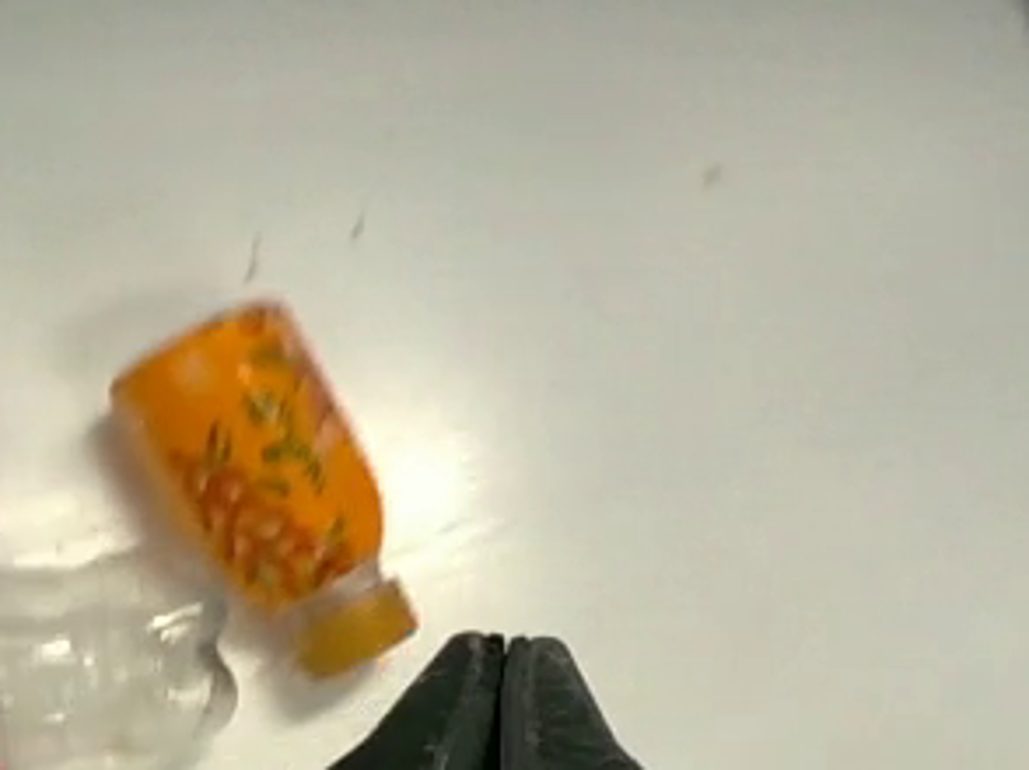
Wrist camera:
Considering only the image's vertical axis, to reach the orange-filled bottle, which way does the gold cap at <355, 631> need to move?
up

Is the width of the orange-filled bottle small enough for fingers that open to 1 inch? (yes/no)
no

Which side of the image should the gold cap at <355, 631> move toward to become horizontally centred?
right

